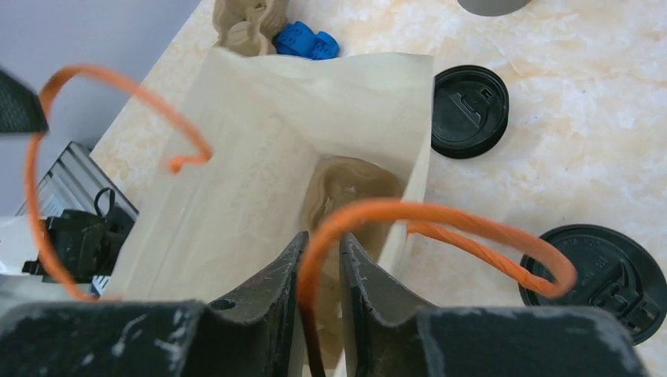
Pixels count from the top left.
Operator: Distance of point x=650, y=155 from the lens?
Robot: 33cm
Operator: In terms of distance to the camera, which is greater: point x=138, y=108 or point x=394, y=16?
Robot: point x=138, y=108
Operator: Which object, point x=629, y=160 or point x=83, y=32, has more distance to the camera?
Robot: point x=83, y=32
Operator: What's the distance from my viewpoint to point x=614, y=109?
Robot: 35cm
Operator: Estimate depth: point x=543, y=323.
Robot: 3cm
